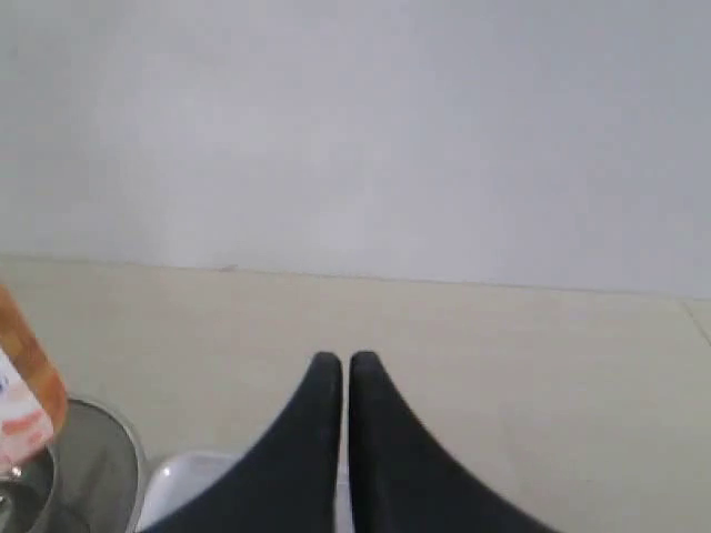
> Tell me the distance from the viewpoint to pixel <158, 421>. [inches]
21
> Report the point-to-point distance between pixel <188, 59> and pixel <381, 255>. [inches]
13
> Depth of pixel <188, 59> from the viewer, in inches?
23
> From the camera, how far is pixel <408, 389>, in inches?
22
